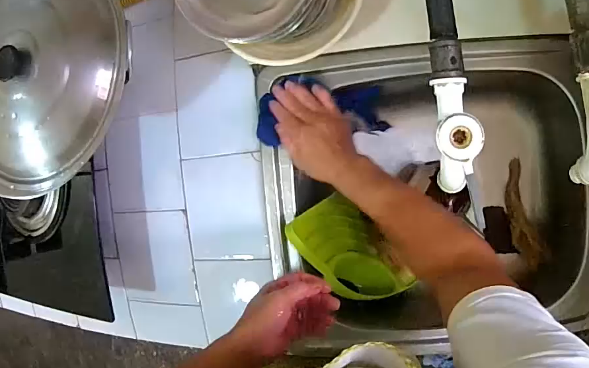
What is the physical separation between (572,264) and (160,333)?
0.690m

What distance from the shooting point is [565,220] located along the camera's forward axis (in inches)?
21.35

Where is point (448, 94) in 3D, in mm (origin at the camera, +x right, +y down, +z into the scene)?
(114, -66, 280)

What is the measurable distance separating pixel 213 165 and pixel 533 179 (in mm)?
506

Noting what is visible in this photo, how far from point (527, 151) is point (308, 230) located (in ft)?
1.238

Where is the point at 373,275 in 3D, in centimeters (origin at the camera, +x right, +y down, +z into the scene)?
(11.3, 13.5, 58.0)

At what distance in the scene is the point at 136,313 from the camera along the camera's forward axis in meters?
0.656

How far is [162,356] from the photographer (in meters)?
0.384

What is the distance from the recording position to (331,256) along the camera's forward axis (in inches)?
21.21

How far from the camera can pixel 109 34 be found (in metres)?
0.407

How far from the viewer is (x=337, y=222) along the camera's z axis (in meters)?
0.592

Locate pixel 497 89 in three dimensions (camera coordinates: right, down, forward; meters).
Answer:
(0.325, -0.149, 0.582)

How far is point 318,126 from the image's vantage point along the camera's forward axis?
0.505 metres

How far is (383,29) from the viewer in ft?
1.666

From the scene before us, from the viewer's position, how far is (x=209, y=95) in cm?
57.8
